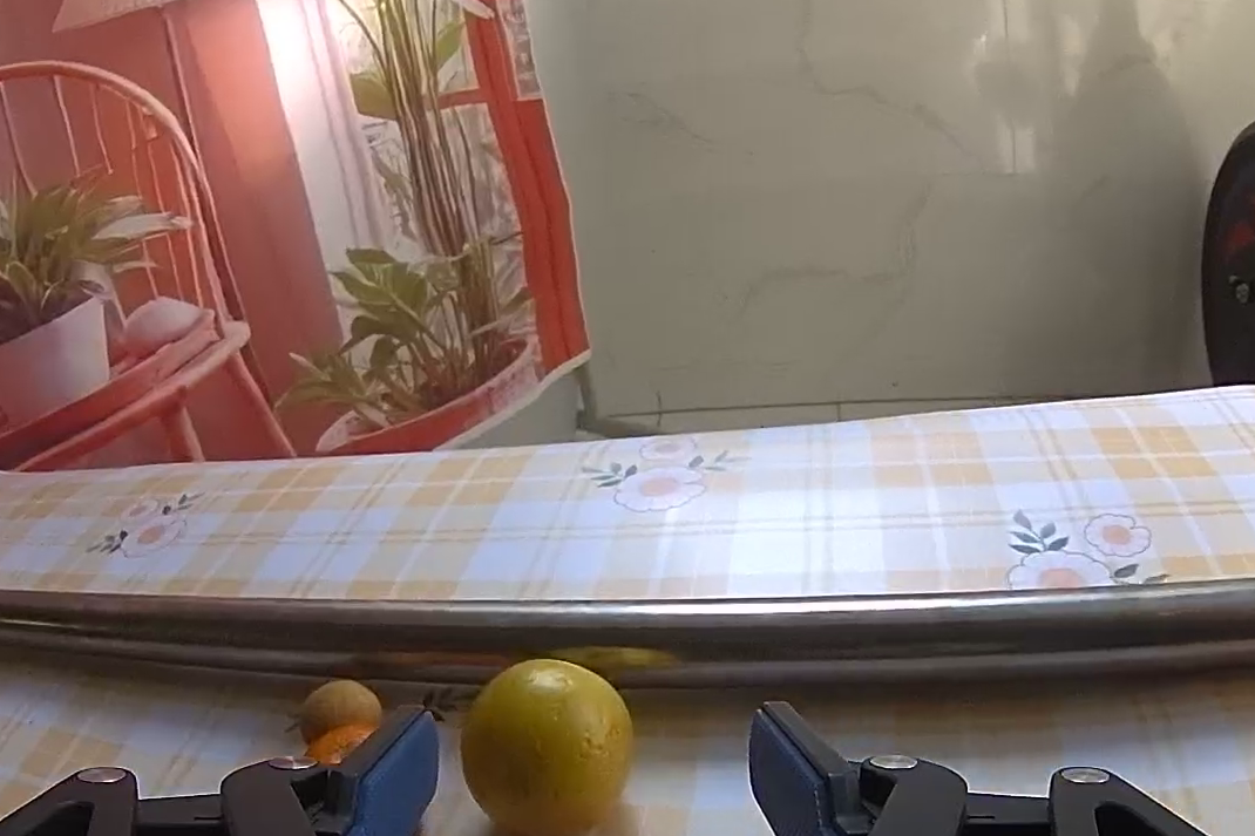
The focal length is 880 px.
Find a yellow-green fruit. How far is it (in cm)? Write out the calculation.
Pixel: (550, 731)
Opposite edges: (463, 740), (630, 757)
Size in pixels = √((630 − 463)² + (757 − 740)²) = 168 px
Real size ≈ 4.3 cm
Depth = focal length × real size / size in pixels = 880 × 4.3 / 168 = 22.5 cm
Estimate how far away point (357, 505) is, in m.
0.41
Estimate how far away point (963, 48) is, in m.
1.02
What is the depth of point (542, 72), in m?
1.14
